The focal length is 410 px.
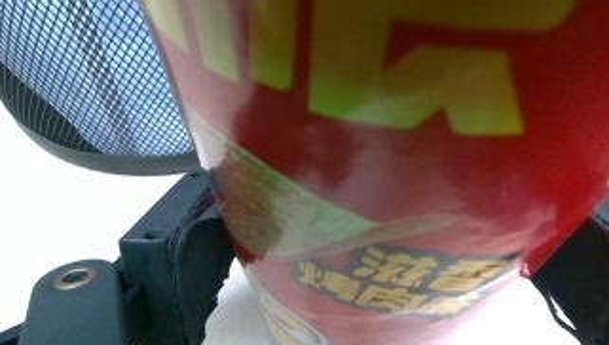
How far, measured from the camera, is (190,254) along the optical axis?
0.080m

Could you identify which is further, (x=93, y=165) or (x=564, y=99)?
(x=93, y=165)

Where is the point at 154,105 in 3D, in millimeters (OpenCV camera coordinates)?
(-69, -31, 197)

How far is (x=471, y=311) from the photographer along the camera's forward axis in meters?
0.070

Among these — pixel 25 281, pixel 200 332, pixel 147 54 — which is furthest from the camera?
pixel 25 281

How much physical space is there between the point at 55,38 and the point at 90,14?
2.0 cm

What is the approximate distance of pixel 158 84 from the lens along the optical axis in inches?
7.33

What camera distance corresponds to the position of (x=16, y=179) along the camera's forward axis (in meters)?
0.230

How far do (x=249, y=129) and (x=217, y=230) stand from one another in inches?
1.94

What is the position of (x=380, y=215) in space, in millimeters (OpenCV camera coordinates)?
(9, 5, 49)

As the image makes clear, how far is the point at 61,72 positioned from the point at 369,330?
172mm

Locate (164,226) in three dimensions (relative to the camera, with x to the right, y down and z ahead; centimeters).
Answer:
(-2.6, 1.0, 7.9)

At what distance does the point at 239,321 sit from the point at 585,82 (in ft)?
0.588

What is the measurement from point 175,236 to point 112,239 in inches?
6.00

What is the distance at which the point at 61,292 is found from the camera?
0.219 ft

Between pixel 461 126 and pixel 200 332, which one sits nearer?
pixel 461 126

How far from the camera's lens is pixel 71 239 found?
209mm

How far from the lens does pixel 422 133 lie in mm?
39

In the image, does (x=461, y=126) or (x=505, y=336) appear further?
(x=505, y=336)

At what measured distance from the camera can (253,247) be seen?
6.8 centimetres

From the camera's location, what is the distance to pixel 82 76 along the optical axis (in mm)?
182

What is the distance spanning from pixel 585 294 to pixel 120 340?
84mm

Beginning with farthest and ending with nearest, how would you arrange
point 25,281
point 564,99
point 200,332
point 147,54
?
point 25,281 > point 147,54 > point 200,332 > point 564,99
